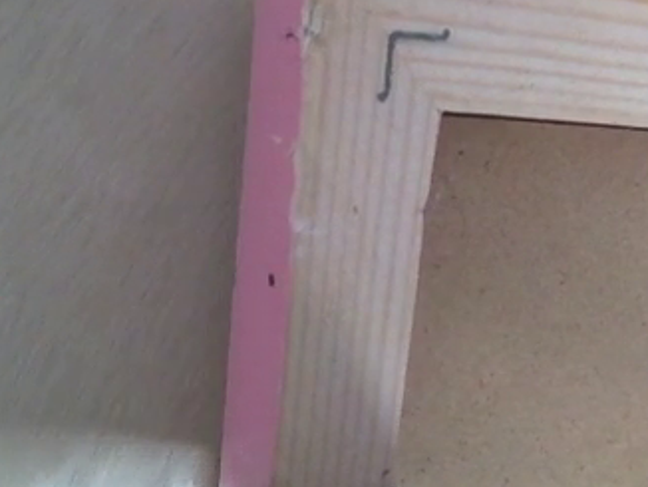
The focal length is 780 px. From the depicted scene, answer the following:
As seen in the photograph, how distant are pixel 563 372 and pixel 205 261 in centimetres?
5.9

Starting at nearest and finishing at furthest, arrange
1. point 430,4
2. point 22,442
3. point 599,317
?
point 430,4 < point 22,442 < point 599,317

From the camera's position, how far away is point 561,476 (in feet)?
0.413

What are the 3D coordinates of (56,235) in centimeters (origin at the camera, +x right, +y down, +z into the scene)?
(-3.3, -0.1, 9.6)

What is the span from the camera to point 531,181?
113 mm

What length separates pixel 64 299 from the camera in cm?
9.8

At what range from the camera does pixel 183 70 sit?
97mm

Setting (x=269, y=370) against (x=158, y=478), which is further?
(x=158, y=478)

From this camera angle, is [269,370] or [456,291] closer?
[269,370]

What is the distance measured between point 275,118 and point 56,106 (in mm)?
27

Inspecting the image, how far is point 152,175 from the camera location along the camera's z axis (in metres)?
0.098

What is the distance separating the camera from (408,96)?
0.080 metres

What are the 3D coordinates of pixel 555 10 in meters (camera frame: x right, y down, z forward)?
(0.025, -0.025, 0.084)

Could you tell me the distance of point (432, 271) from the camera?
110mm

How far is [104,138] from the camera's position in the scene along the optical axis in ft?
0.312

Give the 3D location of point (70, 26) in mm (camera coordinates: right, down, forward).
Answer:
(-30, -25, 91)

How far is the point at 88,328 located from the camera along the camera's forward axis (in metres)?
0.099

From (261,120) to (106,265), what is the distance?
27 mm

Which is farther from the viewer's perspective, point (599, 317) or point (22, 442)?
point (599, 317)

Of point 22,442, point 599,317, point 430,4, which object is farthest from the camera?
point 599,317

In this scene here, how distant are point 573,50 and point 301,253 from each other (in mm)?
37

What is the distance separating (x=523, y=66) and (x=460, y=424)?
0.057 meters
